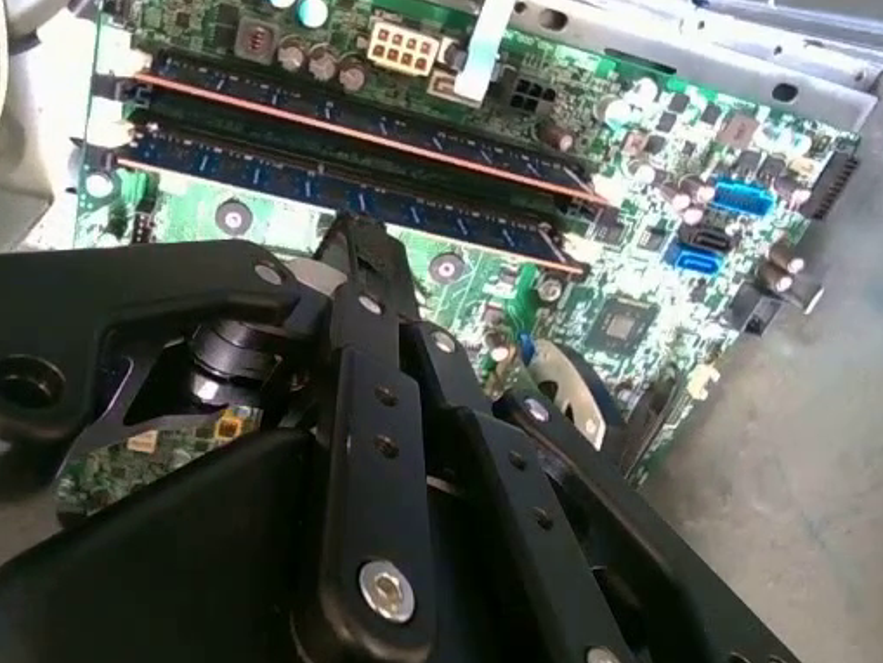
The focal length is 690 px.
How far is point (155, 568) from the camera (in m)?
0.061
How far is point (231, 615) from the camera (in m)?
0.061
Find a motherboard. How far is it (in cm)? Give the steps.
Position in the image: (614, 210)
Opposite edges: (93, 101), (810, 308)
Span in pixels = √((810 - 93)² + (308 - 101)²) = 746 px
Physical span ≈ 24.2 cm
Distance from the camera = focal length × physical span / span in pixels = 690 × 24.2 / 746 = 22.4 cm
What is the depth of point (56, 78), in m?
0.208
